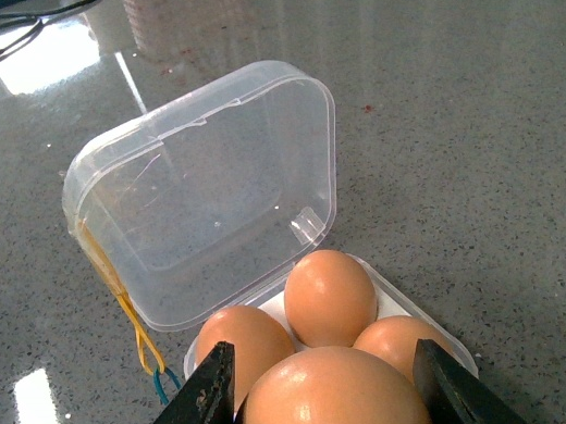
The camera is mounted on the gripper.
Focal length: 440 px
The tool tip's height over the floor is ten centimetres.
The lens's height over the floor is nineteen centimetres.
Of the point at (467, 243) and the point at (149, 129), the point at (467, 243) is lower.
